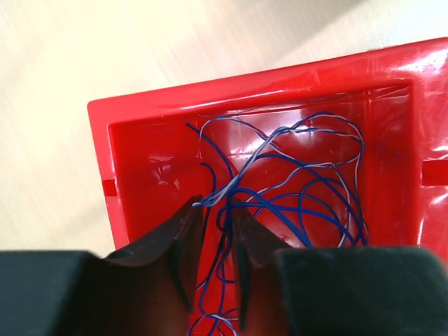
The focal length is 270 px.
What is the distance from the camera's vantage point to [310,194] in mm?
160

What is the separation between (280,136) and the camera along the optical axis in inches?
6.24

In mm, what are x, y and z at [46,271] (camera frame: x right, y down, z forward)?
(-21, 12, 33)

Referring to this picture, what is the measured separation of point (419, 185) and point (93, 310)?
8.3 centimetres

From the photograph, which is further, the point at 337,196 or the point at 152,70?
the point at 152,70

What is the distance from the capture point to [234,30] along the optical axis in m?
0.16

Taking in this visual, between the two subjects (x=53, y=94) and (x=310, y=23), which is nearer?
(x=310, y=23)

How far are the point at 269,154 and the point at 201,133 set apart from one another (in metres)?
0.04

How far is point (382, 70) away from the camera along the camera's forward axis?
7.3 centimetres

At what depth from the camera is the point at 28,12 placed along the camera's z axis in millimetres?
203

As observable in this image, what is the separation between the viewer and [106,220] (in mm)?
218

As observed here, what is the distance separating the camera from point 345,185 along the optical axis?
0.15 metres

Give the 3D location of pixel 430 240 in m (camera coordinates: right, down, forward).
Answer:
(0.058, 0.020, 0.077)

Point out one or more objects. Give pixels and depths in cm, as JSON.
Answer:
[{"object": "red bin", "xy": [98, 116], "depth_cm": 10.4}]

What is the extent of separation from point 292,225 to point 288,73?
0.347 ft

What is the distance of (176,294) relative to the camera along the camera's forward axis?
0.248 ft

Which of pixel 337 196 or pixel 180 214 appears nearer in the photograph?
pixel 180 214

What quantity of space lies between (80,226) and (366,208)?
0.710 feet
